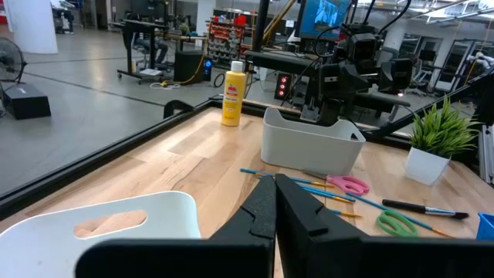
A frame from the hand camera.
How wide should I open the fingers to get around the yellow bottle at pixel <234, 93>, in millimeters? Something like 49 mm.
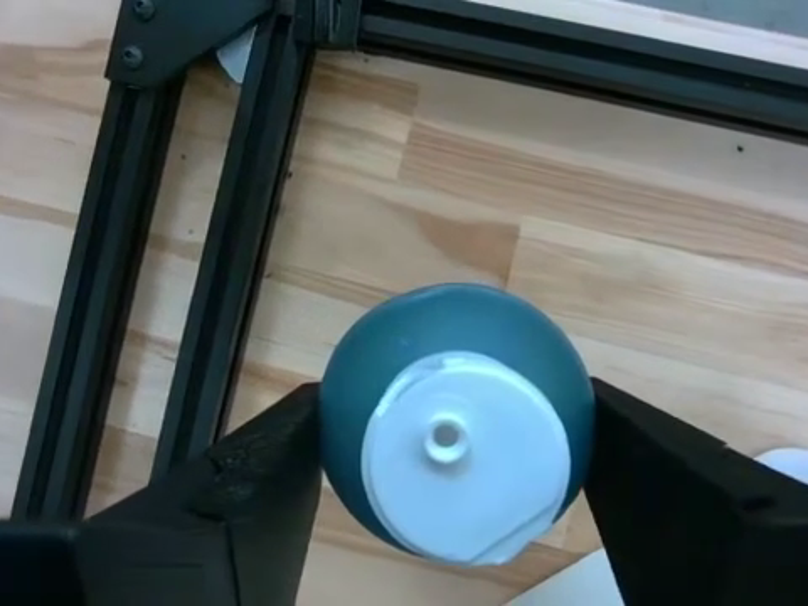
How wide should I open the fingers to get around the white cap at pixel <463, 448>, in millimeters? Something like 31 mm.
